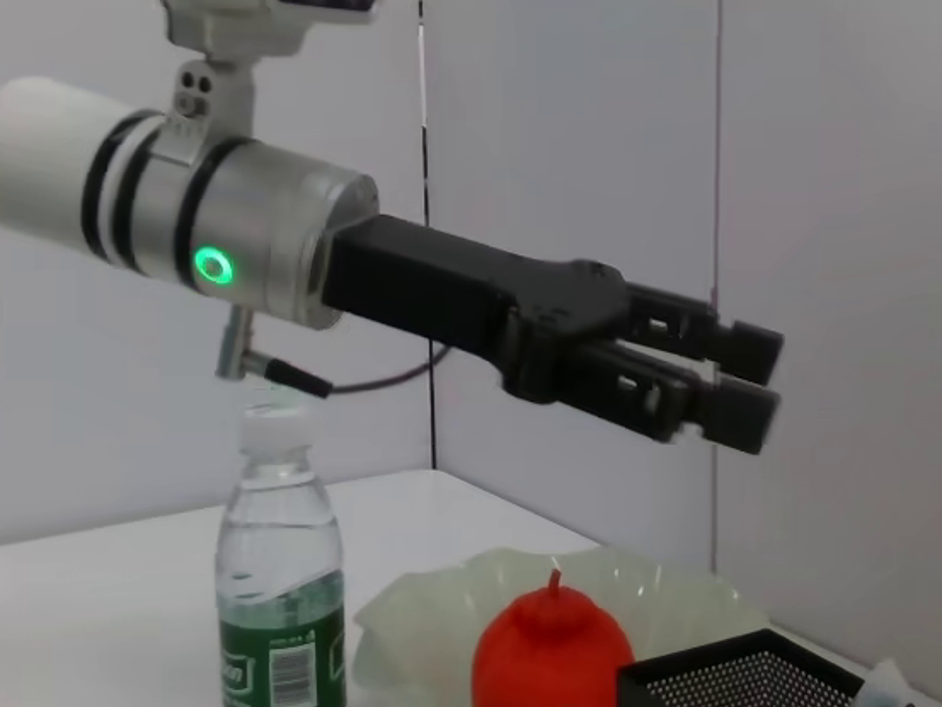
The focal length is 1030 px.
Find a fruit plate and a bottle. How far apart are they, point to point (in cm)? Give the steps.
Fruit plate: at (430, 624), depth: about 57.7 cm
Bottle: at (280, 583), depth: about 47.4 cm
Gap in the image plane: about 7.9 cm
Depth gap = 57.7 - 47.4 = 10.3 cm
Distance = sqrt(gap in the image plane^2 + depth gap^2) = sqrt(7.9^2 + 10.3^2) = 13.0 cm
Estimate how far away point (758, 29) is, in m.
0.621
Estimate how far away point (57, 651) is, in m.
0.638
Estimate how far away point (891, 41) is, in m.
0.545
